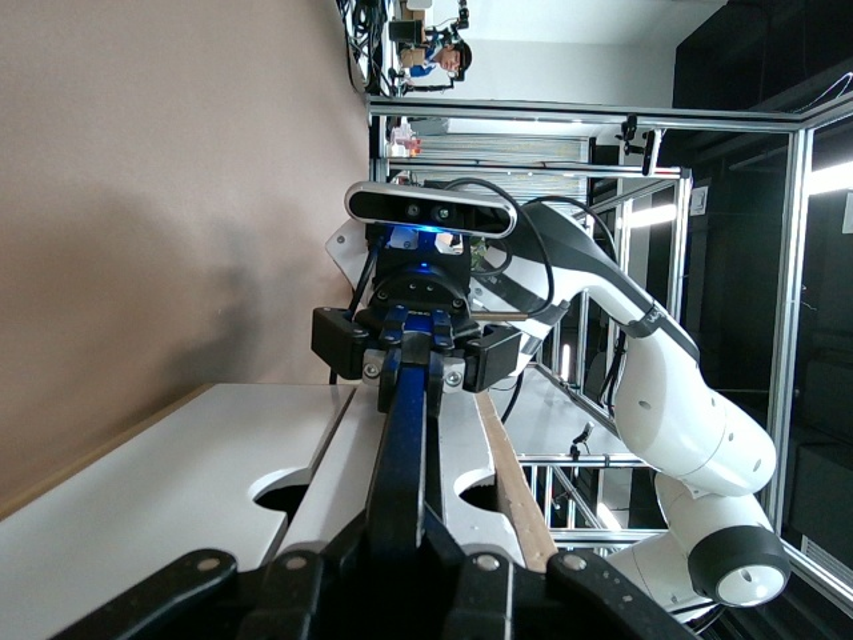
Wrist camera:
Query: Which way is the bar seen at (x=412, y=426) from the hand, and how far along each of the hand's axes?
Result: 0.4 cm right / 2.7 cm up / 1.6 cm forward.
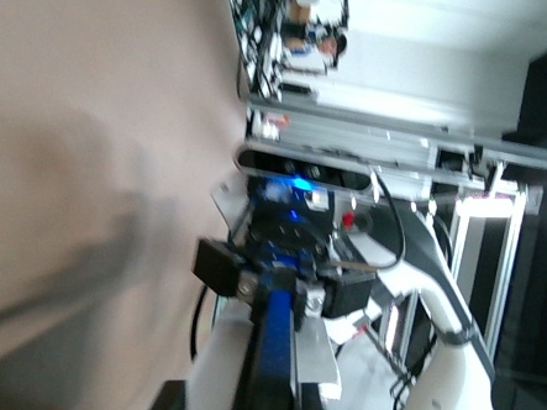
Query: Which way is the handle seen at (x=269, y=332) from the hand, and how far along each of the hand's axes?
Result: 1.0 cm right / 2.4 cm up / 0.7 cm forward.
